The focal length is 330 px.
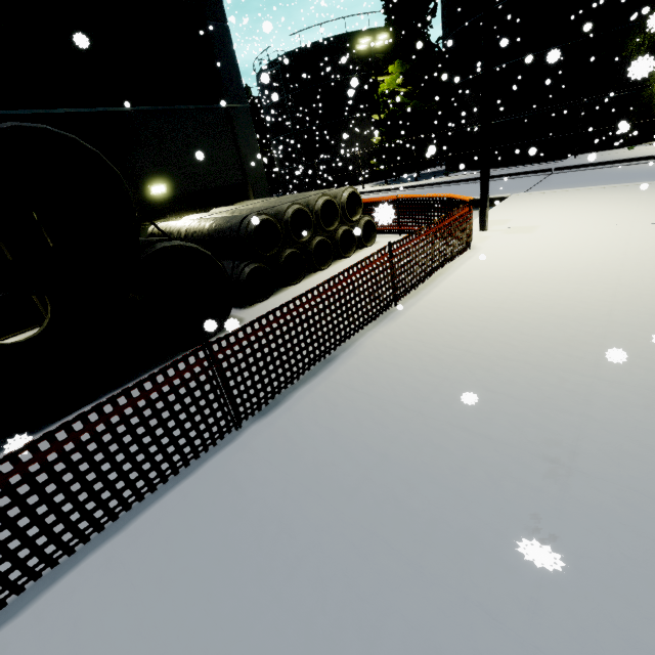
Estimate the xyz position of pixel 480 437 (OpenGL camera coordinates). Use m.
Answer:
(1.34, -0.97, -2.88)

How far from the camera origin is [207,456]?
3283mm

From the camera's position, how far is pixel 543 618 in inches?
69.5

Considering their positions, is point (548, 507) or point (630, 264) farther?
point (630, 264)

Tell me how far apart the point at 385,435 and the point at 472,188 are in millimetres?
18694

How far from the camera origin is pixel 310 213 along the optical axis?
8.34 m

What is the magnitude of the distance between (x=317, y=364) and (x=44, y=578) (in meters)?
3.12

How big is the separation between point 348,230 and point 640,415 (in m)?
7.93

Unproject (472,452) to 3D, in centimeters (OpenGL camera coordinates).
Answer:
(122, -106, -276)

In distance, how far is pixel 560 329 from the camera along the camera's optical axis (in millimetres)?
4102

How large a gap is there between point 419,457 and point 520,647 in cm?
127

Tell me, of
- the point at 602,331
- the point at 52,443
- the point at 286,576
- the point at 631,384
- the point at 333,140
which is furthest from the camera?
the point at 333,140

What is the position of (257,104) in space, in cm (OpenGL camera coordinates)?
(-943, 2995, -4406)

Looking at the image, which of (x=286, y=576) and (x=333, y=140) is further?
(x=333, y=140)

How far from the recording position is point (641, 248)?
590cm

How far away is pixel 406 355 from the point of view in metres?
4.22

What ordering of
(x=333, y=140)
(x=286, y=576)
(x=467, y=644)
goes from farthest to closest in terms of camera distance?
1. (x=333, y=140)
2. (x=286, y=576)
3. (x=467, y=644)

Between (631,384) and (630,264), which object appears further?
(630,264)

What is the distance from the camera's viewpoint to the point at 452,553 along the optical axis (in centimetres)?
212

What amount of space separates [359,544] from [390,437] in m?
1.00

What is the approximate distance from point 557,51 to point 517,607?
5325 millimetres

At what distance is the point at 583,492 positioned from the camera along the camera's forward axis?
2.30 metres

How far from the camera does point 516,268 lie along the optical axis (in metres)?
6.13
